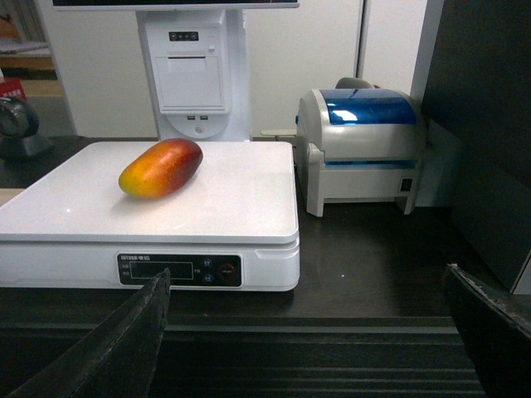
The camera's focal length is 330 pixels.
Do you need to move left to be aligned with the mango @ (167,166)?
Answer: yes
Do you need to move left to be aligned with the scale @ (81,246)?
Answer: yes
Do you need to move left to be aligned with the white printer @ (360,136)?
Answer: no
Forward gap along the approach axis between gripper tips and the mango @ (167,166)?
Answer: 28.2 centimeters
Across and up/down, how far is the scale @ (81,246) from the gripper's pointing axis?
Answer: left by 21.5 centimeters, then down by 14.5 centimeters
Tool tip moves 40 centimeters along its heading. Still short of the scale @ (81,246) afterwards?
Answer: no
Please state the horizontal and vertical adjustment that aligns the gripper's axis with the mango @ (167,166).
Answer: left by 13.6 centimeters, then down by 8.5 centimeters
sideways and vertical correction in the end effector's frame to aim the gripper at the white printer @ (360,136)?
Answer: right by 11.0 centimeters, then down by 8.2 centimeters
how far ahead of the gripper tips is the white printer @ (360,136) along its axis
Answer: 38.4 centimeters
